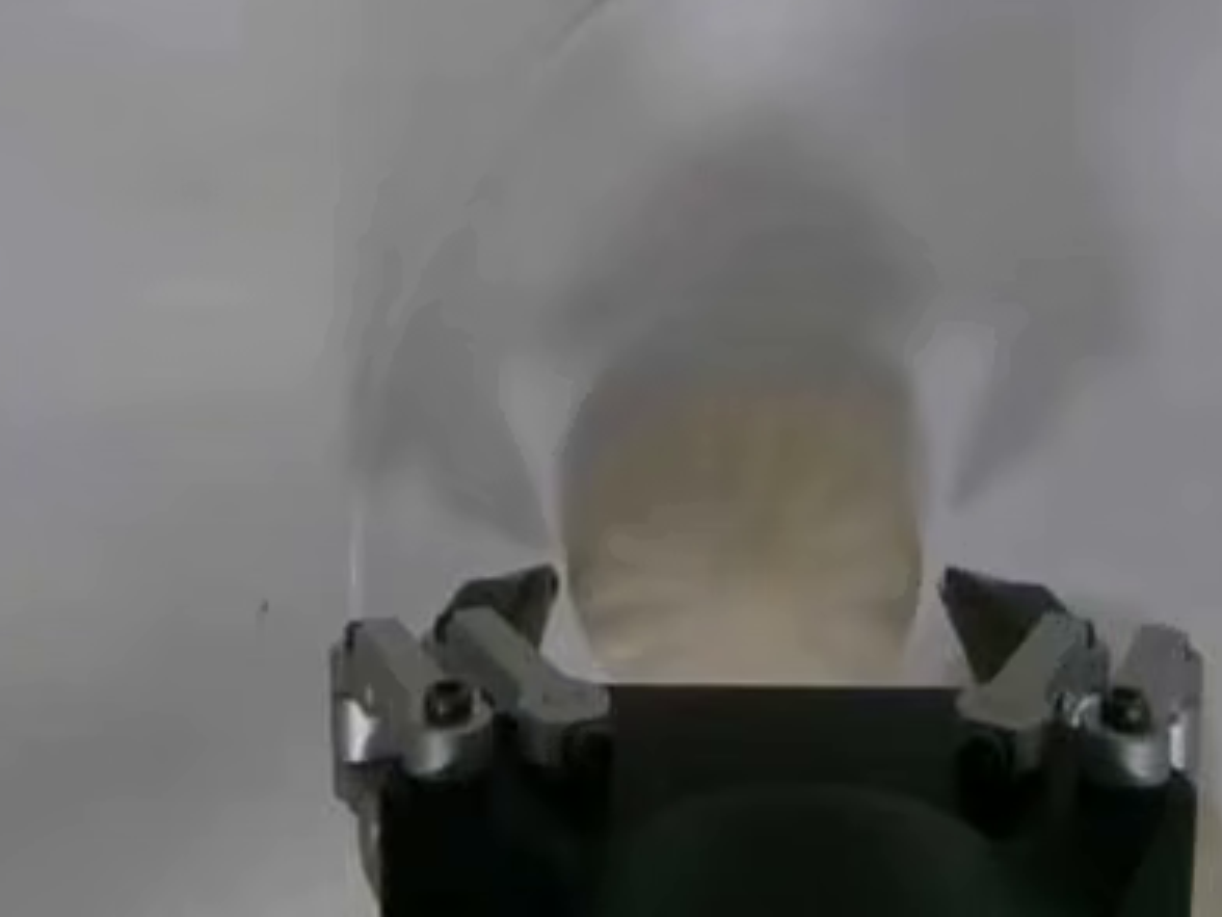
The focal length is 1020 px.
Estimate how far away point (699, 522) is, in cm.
26.0
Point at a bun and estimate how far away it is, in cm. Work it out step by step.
Position in the image: (740, 519)
Edges: (562, 516), (918, 516)
Apparent size = 918 − 562 = 356 px
Actual size ≈ 9.0 cm
Distance = focal length × actual size / apparent size = 1020 × 9.0 / 356 = 25.8 cm
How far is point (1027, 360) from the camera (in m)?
0.25
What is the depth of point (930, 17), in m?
0.23
